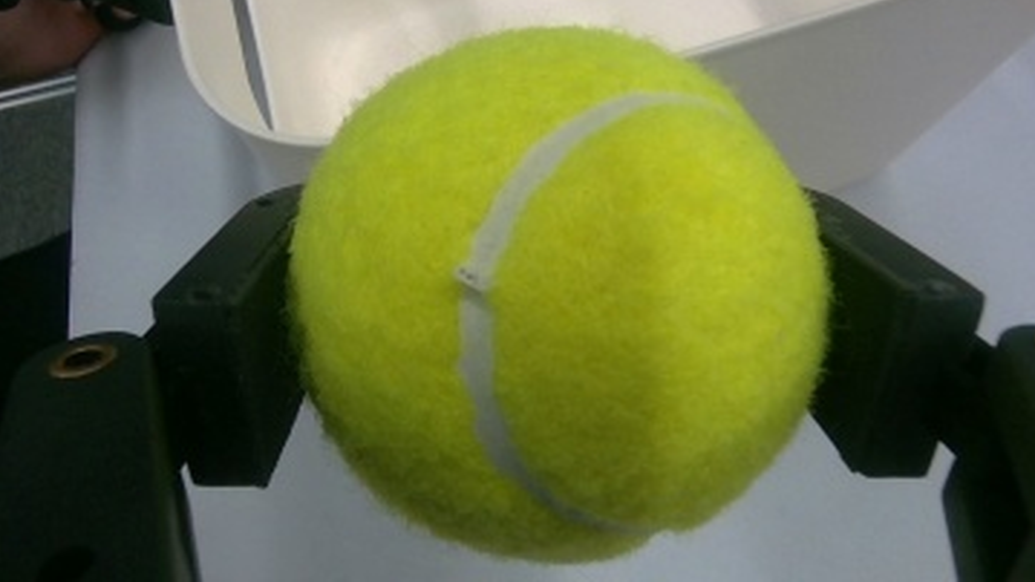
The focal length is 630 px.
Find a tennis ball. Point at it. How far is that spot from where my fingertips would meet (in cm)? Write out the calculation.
Where the fingertips would meet: pixel (541, 272), depth ≈ 11.2 cm
Tennis ball: pixel (557, 283), depth ≈ 6.2 cm
Forward = object depth − fingertip depth = 6.2 − 11.2 = -5.0 cm
Right of the fingertips ≈ -0.2 cm
Down from the fingertips ≈ -0.2 cm
Distance = √(forward² + right² + down²) = √((-5.0)² + (-0.2)² + (-0.2)²) = 5.0 cm
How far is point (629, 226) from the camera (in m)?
0.063
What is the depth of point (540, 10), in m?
0.325
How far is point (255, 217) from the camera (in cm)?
9.2
